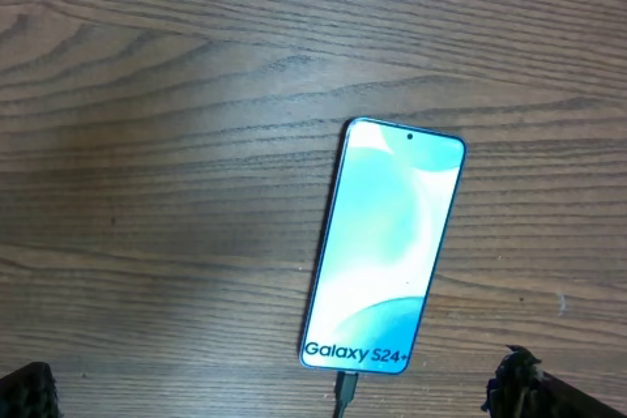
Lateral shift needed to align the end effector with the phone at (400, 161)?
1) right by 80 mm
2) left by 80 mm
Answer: 1
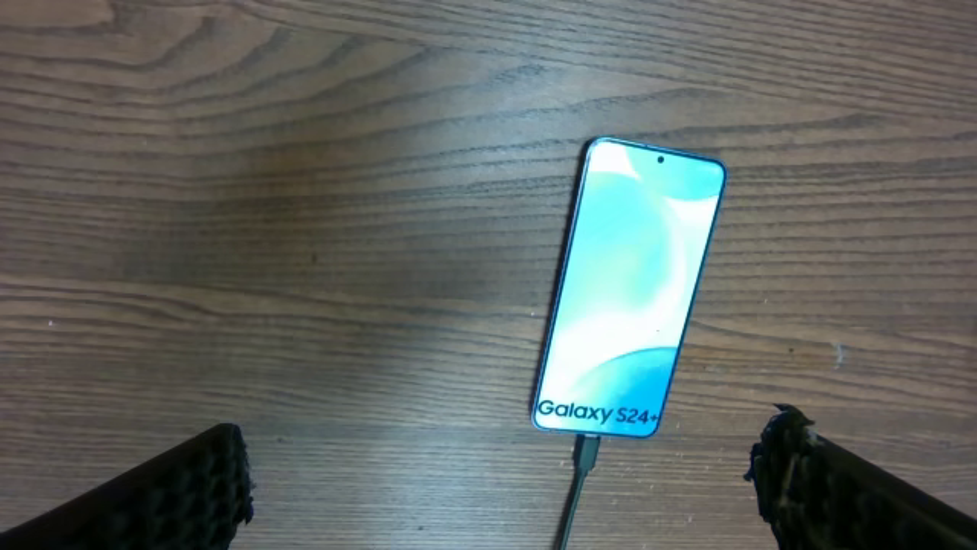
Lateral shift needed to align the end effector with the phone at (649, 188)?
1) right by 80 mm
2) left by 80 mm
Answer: 1
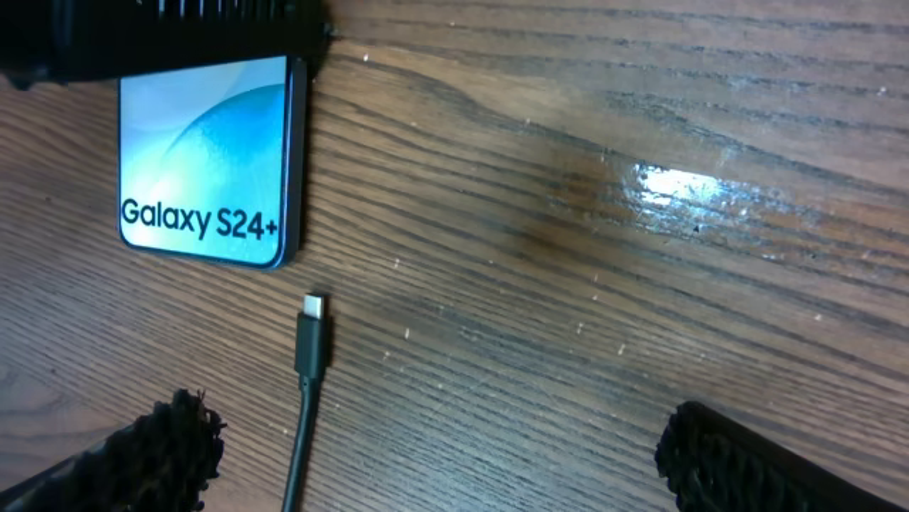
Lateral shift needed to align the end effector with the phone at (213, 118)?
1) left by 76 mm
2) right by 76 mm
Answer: 1
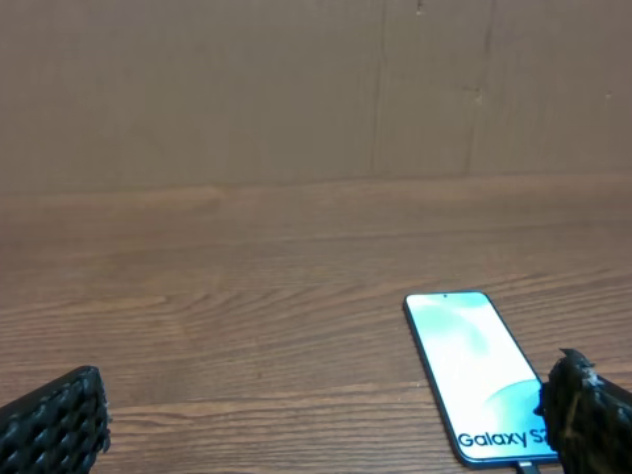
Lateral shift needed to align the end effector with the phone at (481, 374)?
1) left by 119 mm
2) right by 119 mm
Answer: 2
